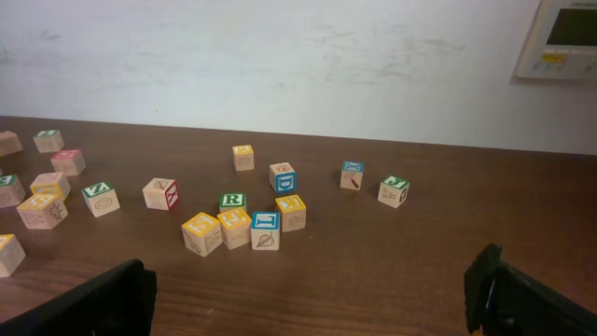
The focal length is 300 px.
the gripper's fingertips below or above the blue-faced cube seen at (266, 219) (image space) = below
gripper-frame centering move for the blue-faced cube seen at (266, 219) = 35 millimetres to the left; 124 millimetres down
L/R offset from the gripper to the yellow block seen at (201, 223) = 104 millimetres to the left
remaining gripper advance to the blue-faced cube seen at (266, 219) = 213 millimetres
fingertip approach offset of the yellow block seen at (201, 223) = 204 millimetres
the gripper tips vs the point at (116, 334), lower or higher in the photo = higher
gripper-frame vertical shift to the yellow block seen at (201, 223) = 123 millimetres down
